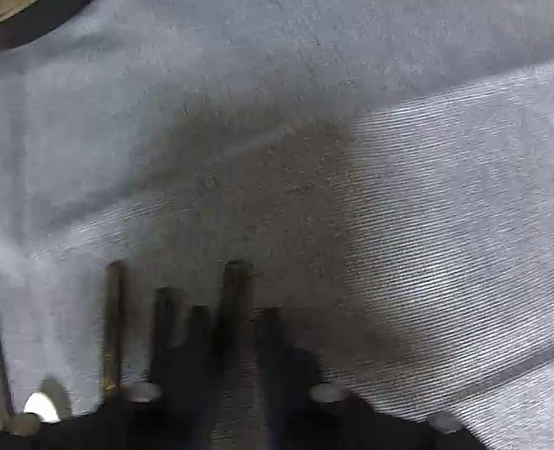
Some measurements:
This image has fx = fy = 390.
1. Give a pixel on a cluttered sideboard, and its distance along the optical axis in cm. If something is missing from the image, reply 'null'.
null
2. distance camera point (58, 189)
Give it in cm. Answer in a sentence.
Seen from the camera, point (58, 189) lies at a depth of 16.2cm.
